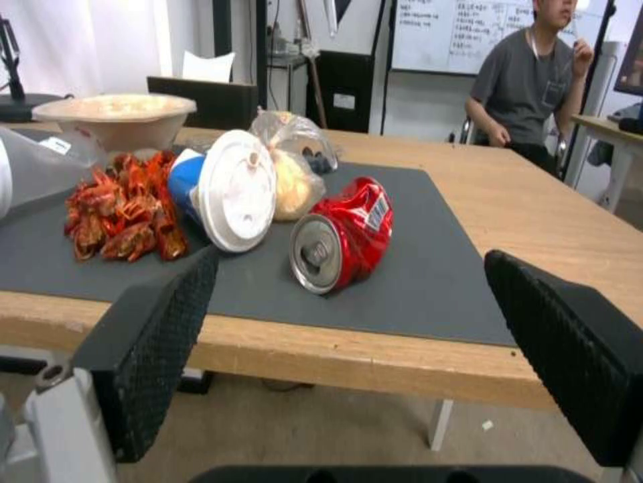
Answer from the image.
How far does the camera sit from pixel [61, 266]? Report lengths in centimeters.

Pixel [61, 266] sits about 28.5 cm away.

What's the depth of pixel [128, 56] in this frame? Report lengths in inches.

29.4 in.

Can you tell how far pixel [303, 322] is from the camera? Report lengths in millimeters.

246 mm from the camera.

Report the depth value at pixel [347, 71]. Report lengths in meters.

It's 2.575 m away.

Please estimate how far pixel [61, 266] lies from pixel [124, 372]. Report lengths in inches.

Close to 11.4 in.

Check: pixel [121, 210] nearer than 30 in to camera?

yes

